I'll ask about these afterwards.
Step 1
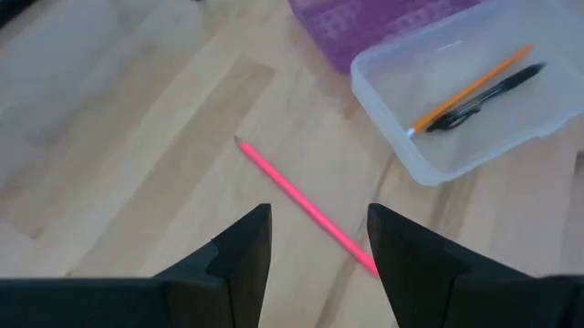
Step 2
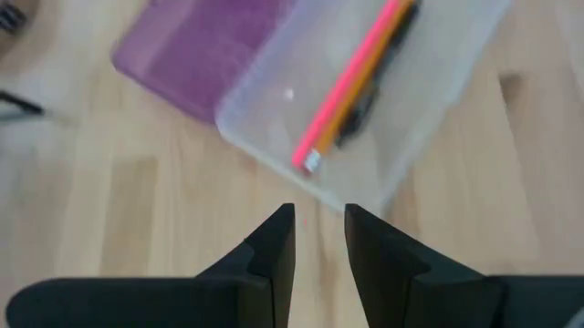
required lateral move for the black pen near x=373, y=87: right
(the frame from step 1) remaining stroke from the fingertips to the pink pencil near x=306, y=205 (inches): 4.8
